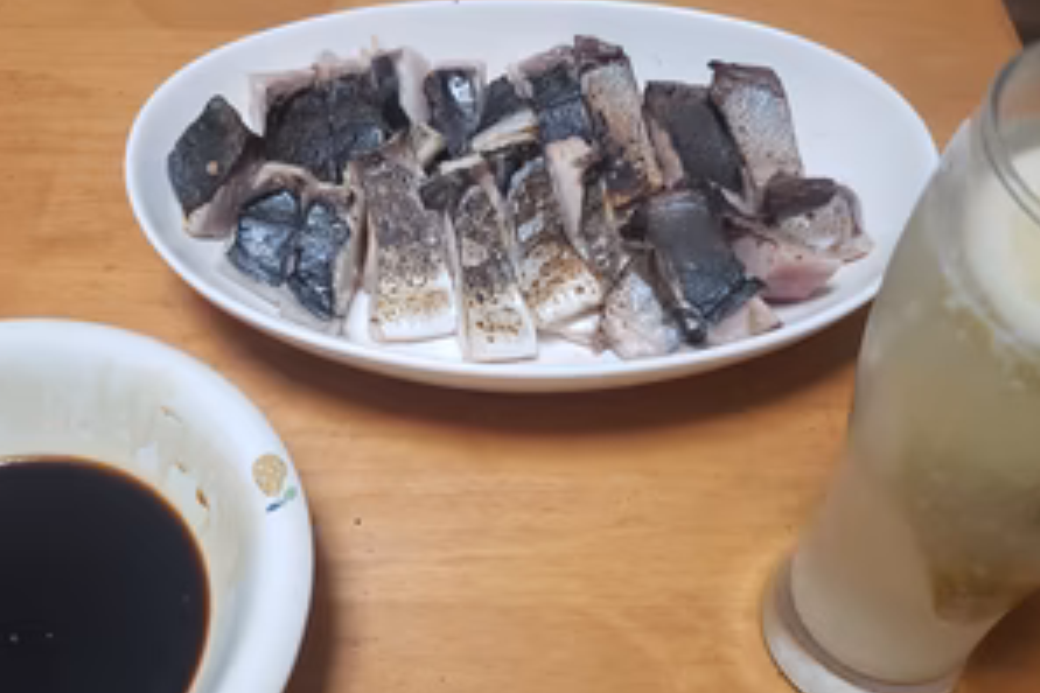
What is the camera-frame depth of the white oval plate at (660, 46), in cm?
35.1
